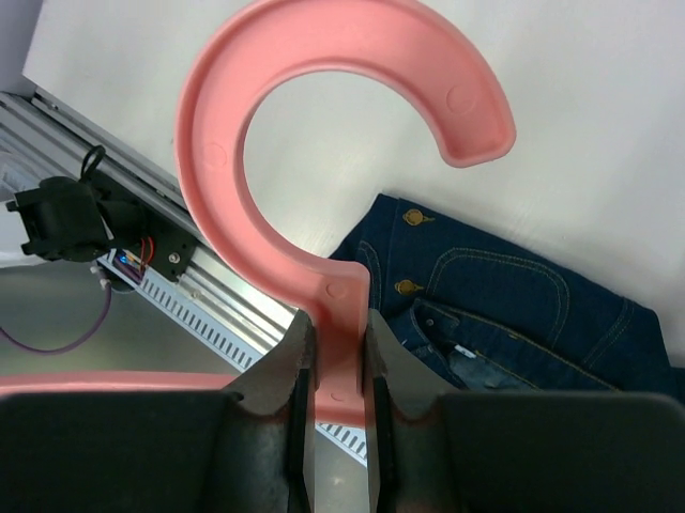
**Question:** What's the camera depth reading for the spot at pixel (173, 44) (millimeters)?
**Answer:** About 525mm from the camera.

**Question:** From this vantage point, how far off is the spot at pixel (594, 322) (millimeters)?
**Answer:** The depth is 378mm.

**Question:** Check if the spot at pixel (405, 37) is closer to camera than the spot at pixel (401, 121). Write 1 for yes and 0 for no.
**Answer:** 1

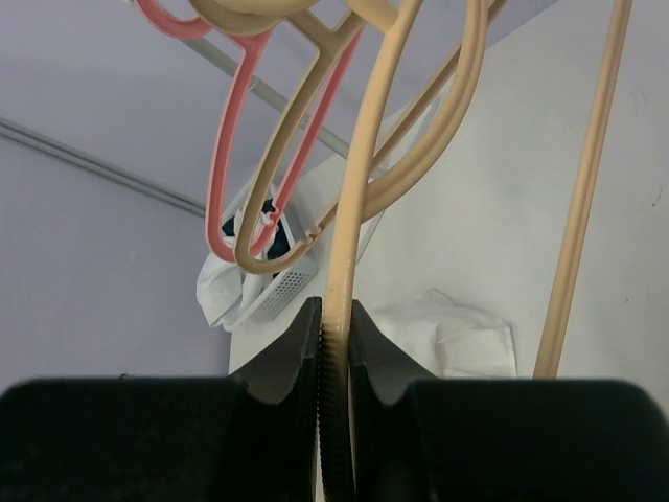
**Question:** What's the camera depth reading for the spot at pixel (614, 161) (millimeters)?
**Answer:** About 535mm from the camera.

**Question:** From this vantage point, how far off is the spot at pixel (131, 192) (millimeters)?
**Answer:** The depth is 1027mm.

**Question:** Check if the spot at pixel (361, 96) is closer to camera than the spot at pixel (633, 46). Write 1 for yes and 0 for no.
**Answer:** 0

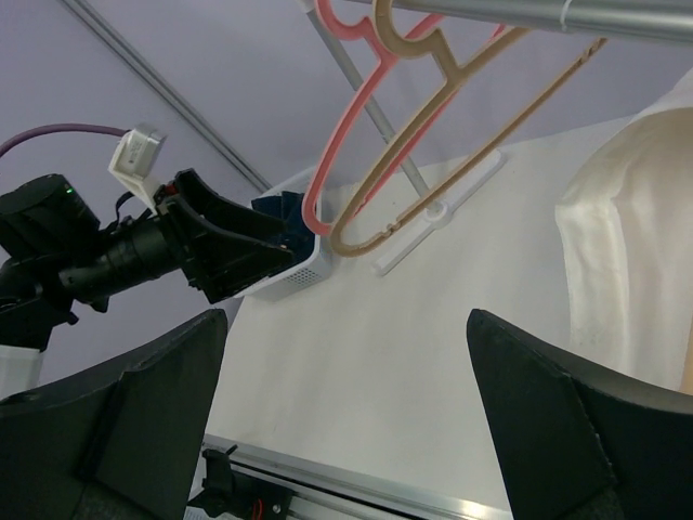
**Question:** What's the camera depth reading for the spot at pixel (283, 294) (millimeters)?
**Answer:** About 1047mm from the camera.

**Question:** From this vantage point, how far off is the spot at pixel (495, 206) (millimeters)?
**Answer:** The depth is 844mm.

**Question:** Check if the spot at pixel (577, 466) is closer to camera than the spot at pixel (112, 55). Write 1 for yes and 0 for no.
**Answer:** 1

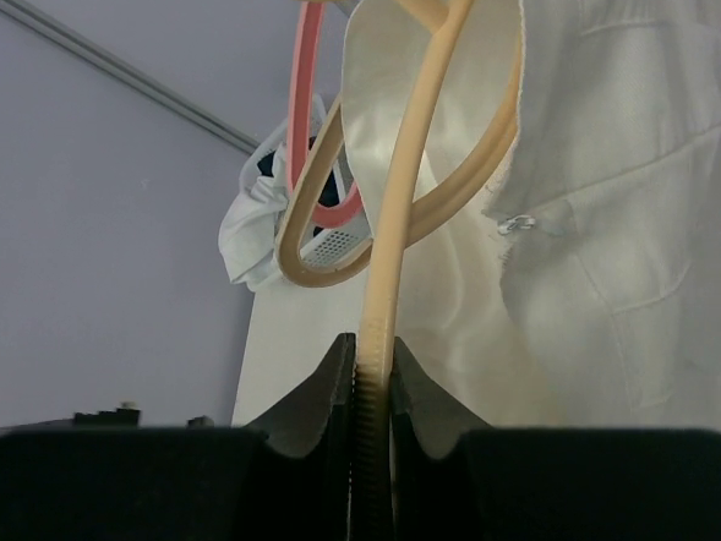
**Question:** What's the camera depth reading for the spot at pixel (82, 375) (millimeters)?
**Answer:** About 810mm from the camera.

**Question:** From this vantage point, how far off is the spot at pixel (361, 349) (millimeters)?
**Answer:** The depth is 115mm.

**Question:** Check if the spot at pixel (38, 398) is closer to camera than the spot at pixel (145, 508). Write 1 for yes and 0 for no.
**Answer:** 0

